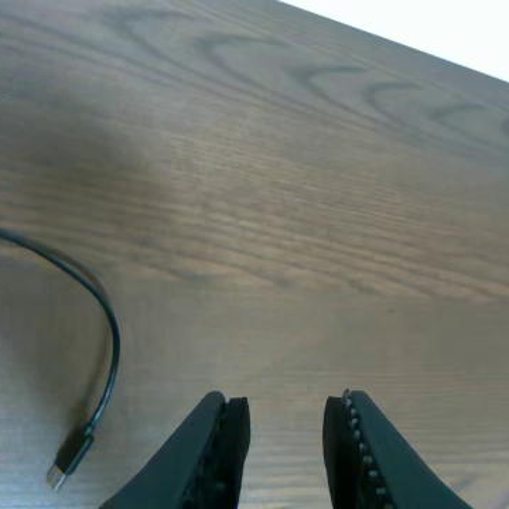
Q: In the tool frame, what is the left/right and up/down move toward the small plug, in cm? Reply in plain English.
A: Centering the claw on the small plug means moving it 14.5cm left and 18.5cm down.
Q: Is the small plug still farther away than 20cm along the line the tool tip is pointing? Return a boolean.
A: false
